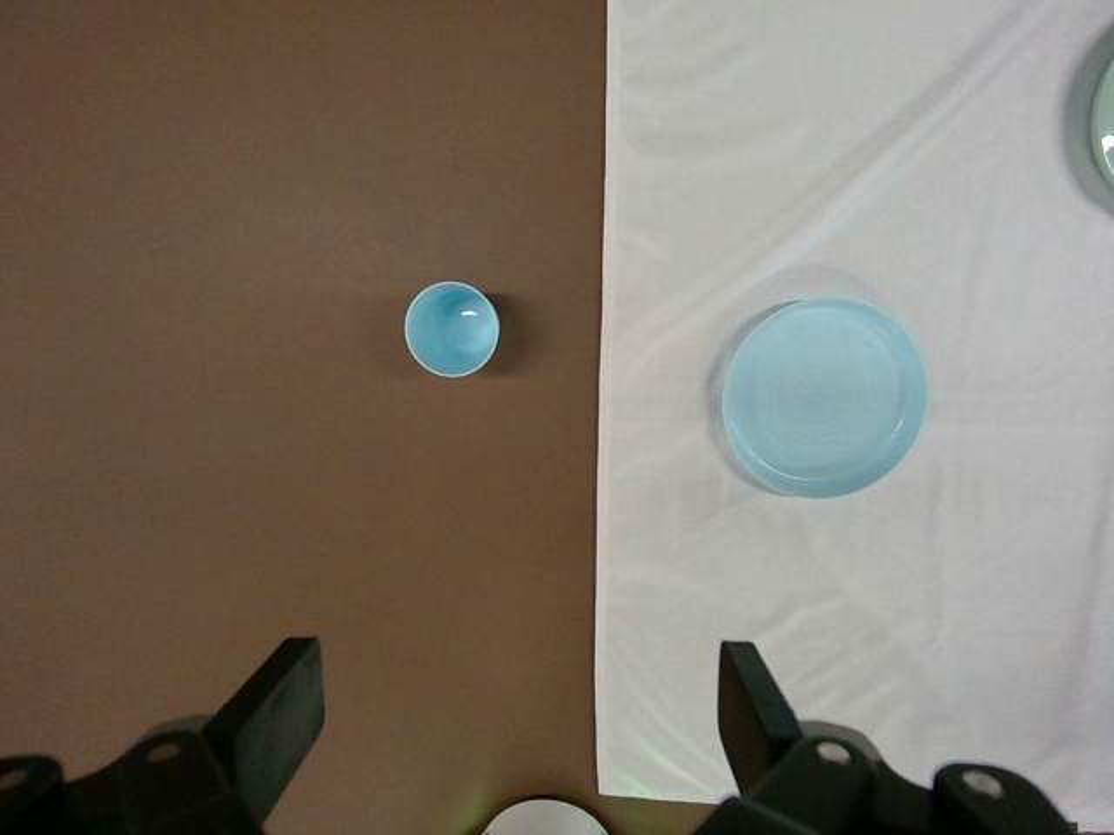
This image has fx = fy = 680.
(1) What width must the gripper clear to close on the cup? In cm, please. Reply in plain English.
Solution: The width of the cup is 8.7 cm.
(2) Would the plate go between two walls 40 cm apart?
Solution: Yes.
